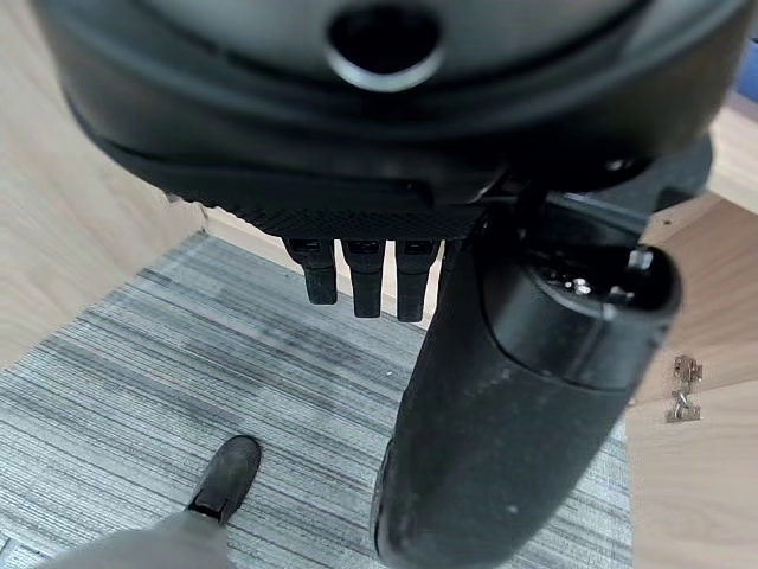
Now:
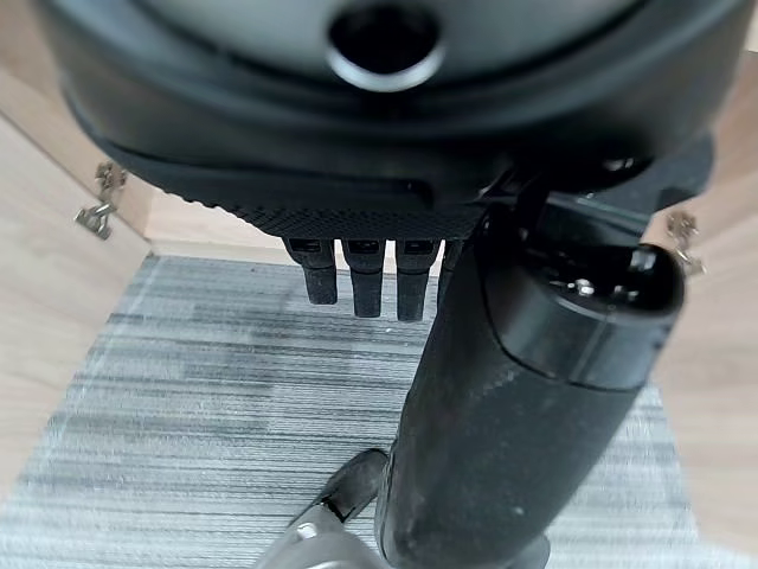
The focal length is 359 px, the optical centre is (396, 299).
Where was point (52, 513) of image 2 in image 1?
[0, 434]
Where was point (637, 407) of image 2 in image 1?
[602, 534]
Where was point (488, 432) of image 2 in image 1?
on the gripper
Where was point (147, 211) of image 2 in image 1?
hidden
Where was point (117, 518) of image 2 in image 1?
[60, 463]
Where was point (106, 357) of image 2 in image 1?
[122, 304]
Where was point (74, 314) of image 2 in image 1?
[118, 254]
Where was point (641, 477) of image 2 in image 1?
out of view
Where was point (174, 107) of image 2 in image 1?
on the gripper
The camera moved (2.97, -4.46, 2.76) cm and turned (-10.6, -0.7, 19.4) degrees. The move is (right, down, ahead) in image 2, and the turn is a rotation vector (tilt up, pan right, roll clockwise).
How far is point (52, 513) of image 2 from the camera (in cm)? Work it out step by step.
Same point in image 1: (0, 434)
Lens distortion: small
With the camera's turn undone = (0, 434) rotated by (10.6, 0.7, -19.4) degrees = (90, 472)
Parallax in y = 472 − 513 = -41 px
Pixels from centre = 472 − 299 = 173 px
Depth = (focal length × move down − pixels from centre × move ahead) / parallax = (359 × (-4.46) − 173 × 2.76) / (-41) = (-1601.14 − 477.48) / (-41) = -2078.62 / (-41) = 50.7 cm
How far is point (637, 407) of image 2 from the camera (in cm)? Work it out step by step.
Same point in image 1: (602, 534)
Lens distortion: small
With the camera's turn undone = (602, 534) rotated by (10.6, 0.7, -19.4) degrees = (643, 378)
Parallax in y = 378 − 407 = -29 px
Pixels from centre = 378 − 299 = 79 px
Depth = (focal length × move down − pixels from centre × move ahead) / parallax = (359 × (-4.46) − 79 × 2.76) / (-29) = (-1601.14 − 218.04) / (-29) = -1819.18 / (-29) = 62.7 cm
